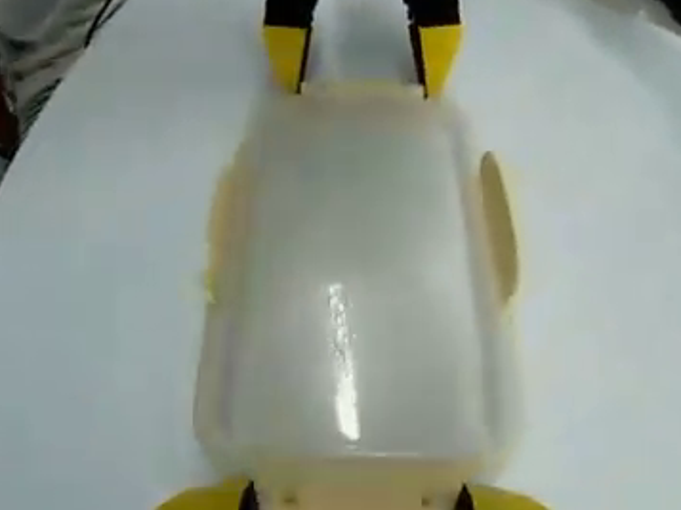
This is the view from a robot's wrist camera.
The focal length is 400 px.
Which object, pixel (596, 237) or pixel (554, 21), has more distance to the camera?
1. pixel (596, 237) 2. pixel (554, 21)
2. pixel (554, 21)
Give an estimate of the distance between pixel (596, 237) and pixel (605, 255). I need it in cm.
0.9 cm
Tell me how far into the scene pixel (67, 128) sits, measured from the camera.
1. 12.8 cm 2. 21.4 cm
2. 21.4 cm
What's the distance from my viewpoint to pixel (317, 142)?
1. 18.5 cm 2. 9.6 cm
1. 18.5 cm
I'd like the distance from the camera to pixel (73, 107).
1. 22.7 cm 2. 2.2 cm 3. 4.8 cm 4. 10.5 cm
1. 22.7 cm
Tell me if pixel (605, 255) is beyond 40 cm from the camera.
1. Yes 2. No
2. No
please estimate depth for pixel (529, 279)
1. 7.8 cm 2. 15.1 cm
2. 15.1 cm
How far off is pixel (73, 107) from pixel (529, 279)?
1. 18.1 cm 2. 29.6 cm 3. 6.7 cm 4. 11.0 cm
2. 29.6 cm
